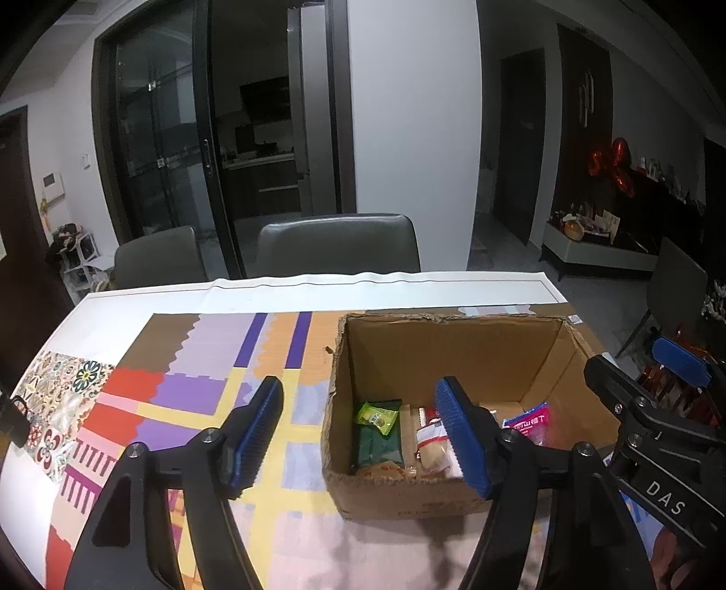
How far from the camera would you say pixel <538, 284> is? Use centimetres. Approx. 56.2 centimetres
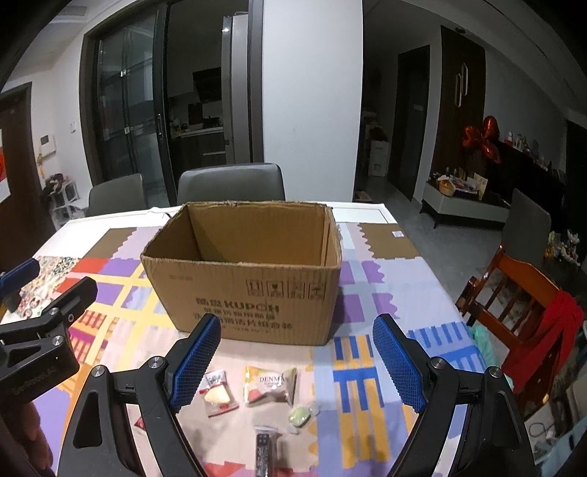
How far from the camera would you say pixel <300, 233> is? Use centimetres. Approx. 36.3 centimetres
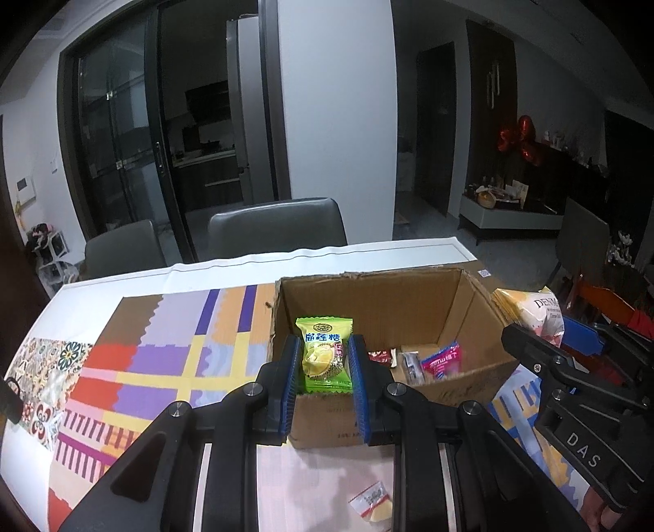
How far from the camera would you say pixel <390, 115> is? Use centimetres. Approx. 109.2 centimetres
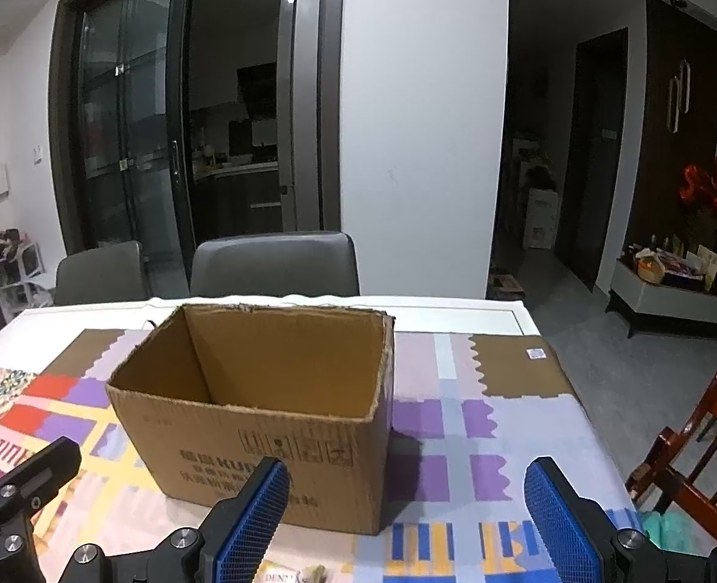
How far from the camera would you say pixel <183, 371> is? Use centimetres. Approx. 39.0 centimetres
